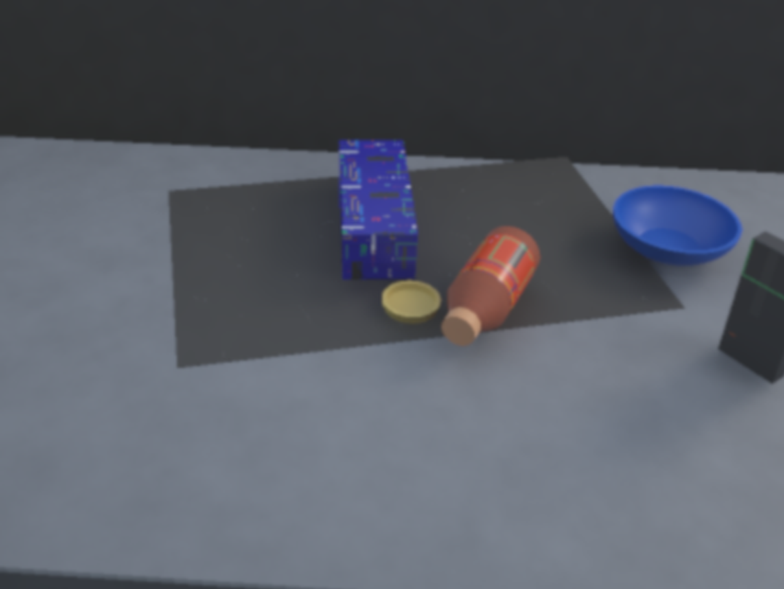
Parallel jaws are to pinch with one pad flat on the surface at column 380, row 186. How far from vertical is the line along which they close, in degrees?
about 0 deg
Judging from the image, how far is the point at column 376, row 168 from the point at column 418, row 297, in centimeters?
about 16.3 cm
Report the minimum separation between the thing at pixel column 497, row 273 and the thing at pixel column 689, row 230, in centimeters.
about 9.7 cm
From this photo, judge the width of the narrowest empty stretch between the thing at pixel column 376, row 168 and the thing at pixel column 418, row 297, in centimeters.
about 1.5 cm
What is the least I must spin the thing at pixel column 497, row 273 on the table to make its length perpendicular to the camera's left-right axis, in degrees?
about 24 deg
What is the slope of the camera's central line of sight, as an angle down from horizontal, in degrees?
about 38 deg
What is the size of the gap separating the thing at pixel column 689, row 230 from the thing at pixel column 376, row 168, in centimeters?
about 20.1 cm
